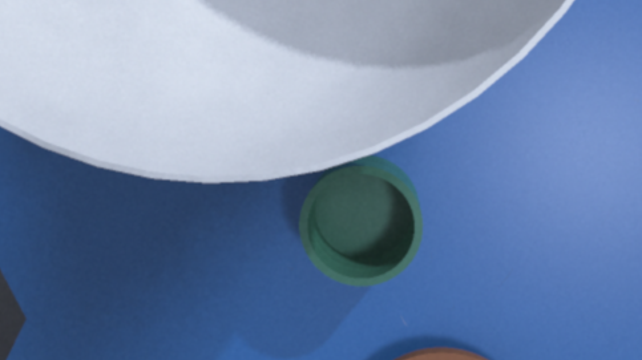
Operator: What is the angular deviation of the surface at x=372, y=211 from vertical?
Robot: 90°
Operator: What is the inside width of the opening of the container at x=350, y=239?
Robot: 4.0 centimeters
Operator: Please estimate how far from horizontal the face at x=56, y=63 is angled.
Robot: 67°
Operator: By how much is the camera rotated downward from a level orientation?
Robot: 78°
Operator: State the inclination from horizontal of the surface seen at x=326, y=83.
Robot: 59°
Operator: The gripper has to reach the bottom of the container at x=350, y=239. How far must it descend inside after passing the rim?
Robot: 2.5 centimeters
